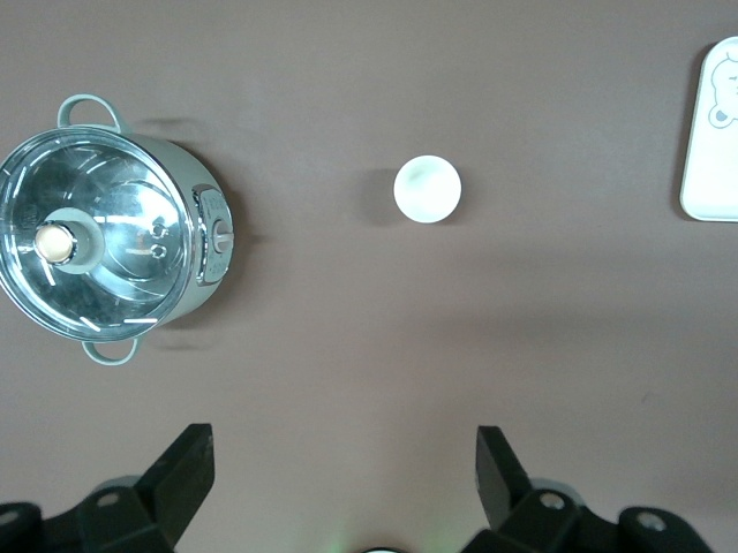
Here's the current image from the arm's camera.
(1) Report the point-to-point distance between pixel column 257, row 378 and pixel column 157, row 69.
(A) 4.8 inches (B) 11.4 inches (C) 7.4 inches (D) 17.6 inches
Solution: D
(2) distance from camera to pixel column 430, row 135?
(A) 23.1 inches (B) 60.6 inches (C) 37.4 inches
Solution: A
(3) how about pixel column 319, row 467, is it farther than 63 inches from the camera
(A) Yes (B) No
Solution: B
